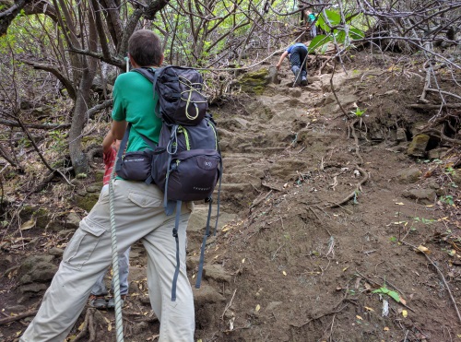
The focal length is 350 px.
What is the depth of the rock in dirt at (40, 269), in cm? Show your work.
Edges: (19, 269), (57, 269)
Real size ≈ 37.1 cm
Size in pixels = 57 - 19 = 38 px
Depth = focal length · real size / size in pixels = 350 · 37.1 / 38 = 341.7 cm
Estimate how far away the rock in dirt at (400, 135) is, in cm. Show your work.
Edges: (401, 127), (401, 141)
Real size ≈ 19.7 cm
Size in pixels = 141 - 127 = 14 px
Depth = focal length · real size / size in pixels = 350 · 19.7 / 14 = 492.5 cm
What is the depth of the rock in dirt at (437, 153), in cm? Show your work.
Edges: (427, 154), (448, 149)
Real size ≈ 26.5 cm
Size in pixels = √((448 - 427)² + (154 - 149)²) = 22 px
Depth = focal length · real size / size in pixels = 350 · 26.5 / 22 = 421.6 cm
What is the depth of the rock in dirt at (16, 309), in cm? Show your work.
Edges: (4, 311), (26, 308)
Real size ≈ 20.1 cm
Size in pixels = √((26 - 4)² + (311 - 308)²) = 22 px
Depth = focal length · real size / size in pixels = 350 · 20.1 / 22 = 319.8 cm
